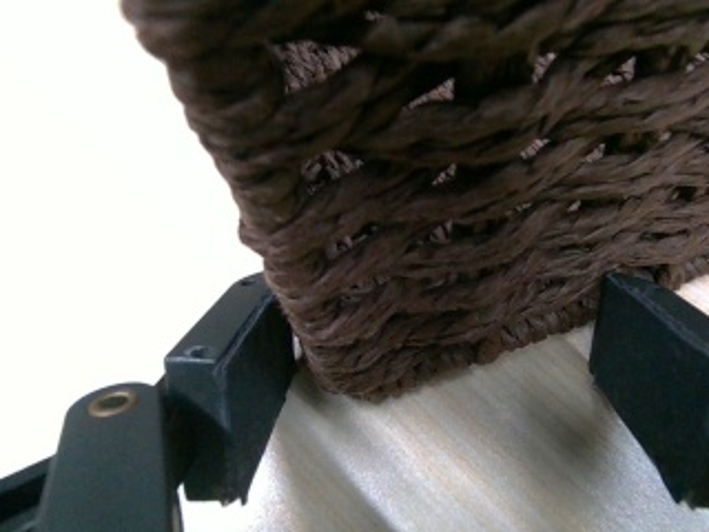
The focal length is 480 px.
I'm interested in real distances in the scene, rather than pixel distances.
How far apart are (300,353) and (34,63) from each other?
152mm

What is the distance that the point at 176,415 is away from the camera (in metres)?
0.065

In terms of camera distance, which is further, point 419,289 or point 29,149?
point 29,149

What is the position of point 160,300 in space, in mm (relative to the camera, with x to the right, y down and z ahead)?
(-47, 9, 123)

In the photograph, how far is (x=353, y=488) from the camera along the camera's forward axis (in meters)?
0.100

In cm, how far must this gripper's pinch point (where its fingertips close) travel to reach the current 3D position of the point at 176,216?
7.4

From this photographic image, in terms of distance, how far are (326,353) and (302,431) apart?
0.094 ft

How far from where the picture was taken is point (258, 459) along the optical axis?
79 mm

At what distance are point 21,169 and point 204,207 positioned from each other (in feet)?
0.190

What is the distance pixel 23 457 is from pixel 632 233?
0.119 metres

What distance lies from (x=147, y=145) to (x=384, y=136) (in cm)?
12.2

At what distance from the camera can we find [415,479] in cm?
10.0

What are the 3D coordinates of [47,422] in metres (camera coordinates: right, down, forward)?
(-0.062, 0.032, 0.104)

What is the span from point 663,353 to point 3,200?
16.4 cm

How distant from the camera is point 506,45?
4.2 centimetres

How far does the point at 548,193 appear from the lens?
0.061 m

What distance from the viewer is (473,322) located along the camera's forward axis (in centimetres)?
8.0

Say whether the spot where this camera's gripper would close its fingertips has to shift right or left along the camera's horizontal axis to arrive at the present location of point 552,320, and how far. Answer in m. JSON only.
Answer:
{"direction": "right", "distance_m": 0.020}

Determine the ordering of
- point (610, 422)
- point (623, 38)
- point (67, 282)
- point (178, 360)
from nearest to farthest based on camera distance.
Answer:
point (623, 38) < point (178, 360) < point (610, 422) < point (67, 282)

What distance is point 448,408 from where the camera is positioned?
0.307 feet

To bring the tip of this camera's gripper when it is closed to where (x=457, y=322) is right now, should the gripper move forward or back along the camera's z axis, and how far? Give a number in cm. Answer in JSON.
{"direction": "back", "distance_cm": 3.2}

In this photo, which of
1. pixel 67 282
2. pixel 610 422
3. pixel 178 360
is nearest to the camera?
pixel 178 360

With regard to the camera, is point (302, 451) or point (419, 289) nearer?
point (419, 289)

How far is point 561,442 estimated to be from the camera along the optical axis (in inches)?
3.59

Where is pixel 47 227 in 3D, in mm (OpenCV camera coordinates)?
(-82, -10, 136)

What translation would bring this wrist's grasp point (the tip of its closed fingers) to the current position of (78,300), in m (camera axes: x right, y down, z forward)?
(-0.086, 0.002, 0.013)
